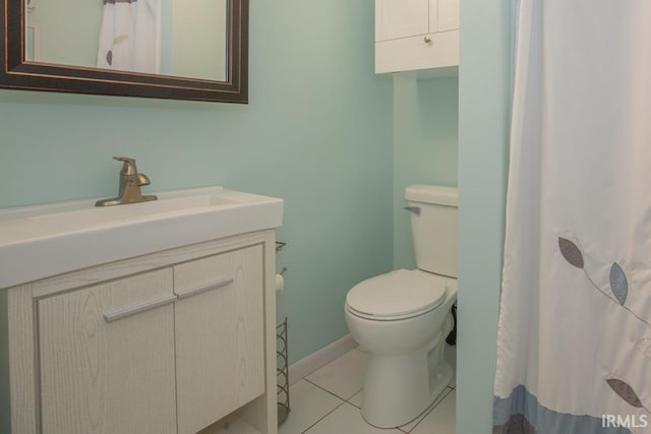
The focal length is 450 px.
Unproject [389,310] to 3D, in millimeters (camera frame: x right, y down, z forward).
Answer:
(234, 345, 1648)

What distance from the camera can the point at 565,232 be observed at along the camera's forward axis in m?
1.22

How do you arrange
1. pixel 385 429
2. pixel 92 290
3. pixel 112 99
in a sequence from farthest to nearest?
1. pixel 385 429
2. pixel 112 99
3. pixel 92 290

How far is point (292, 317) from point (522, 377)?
1.00 m

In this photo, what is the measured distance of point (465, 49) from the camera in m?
1.36

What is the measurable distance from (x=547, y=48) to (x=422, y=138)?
3.82 ft

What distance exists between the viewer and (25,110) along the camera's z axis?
122 cm

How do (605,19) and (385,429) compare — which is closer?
(605,19)

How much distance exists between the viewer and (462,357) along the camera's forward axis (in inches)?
58.0

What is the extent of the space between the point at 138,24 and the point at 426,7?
1.16 meters

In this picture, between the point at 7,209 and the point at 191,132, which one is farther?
the point at 191,132

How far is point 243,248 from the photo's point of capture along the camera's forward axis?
4.48 feet

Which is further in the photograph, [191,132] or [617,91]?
[191,132]

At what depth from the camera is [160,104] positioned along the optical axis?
150cm

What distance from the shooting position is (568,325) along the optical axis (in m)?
1.24

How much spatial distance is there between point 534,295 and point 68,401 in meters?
1.27

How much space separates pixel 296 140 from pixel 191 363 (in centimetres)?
106

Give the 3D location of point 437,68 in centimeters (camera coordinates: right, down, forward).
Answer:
(48, -64, 192)

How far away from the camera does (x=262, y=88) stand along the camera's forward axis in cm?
181

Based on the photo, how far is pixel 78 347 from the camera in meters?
1.04

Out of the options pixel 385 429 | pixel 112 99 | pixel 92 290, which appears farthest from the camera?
pixel 385 429

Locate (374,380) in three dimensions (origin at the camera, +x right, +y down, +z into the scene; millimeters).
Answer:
(197, 653, 1783)

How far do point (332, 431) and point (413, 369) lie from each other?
398mm
